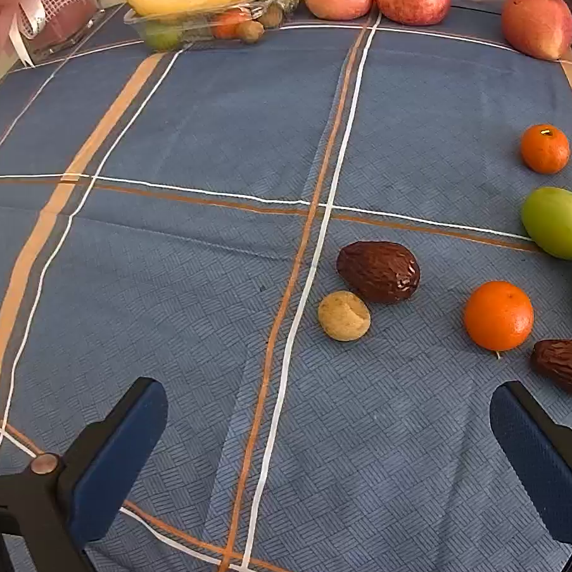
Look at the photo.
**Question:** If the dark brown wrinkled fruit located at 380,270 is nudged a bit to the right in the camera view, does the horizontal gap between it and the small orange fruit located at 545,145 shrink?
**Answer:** yes

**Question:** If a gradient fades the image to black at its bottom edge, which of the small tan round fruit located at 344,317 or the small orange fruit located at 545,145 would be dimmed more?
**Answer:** the small tan round fruit

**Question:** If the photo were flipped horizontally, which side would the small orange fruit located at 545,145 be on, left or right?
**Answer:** left

